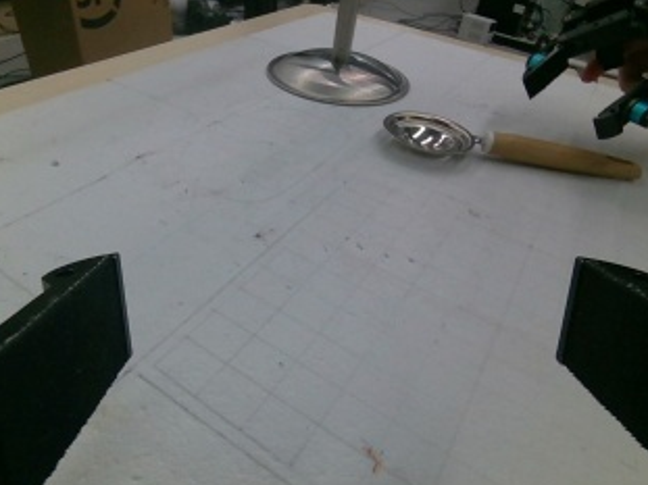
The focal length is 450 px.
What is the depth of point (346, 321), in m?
0.220
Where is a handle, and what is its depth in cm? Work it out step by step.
Position in the image: (519, 148)
Edges: (489, 142), (640, 174)
Apparent span = √((640 - 489)² + (174 - 142)²) = 154 px
True span ≈ 12.6 cm
Depth = focal length · true span / apparent span = 450 · 12.6 / 154 = 36.8 cm
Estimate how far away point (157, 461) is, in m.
0.161
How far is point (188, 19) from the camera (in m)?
2.292
